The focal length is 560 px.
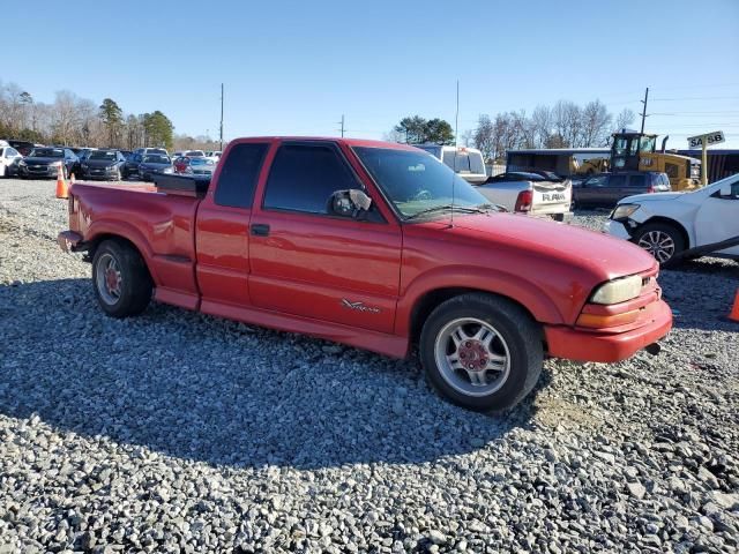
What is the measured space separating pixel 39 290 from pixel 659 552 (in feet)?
20.9

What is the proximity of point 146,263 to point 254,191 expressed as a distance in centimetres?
148

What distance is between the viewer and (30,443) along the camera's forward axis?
3137 millimetres

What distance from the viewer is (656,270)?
13.2 feet

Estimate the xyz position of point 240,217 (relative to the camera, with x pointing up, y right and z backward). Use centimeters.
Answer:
(49, -105, -457)

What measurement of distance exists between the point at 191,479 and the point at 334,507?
761 mm

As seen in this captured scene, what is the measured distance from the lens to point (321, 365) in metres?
4.34

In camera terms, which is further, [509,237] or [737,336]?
[737,336]

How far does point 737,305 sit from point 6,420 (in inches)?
273

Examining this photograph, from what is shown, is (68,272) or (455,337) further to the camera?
(68,272)

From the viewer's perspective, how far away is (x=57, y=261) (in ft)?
26.0

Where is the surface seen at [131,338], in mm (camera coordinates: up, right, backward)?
(-538, -2076, -4871)

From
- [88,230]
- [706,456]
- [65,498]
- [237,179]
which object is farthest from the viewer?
[88,230]

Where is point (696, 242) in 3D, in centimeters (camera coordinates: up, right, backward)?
(53, 511, -873)

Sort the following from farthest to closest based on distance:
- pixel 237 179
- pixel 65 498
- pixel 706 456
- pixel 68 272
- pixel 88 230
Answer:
pixel 68 272 → pixel 88 230 → pixel 237 179 → pixel 706 456 → pixel 65 498

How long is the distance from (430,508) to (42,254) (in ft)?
25.7

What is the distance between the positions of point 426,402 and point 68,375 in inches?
101

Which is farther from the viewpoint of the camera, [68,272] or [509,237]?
[68,272]

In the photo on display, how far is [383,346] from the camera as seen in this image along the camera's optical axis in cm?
399

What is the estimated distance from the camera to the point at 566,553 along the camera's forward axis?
96.0 inches

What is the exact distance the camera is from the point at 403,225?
3.88 meters

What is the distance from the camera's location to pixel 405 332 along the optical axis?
3.94 metres

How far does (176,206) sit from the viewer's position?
4.98 meters
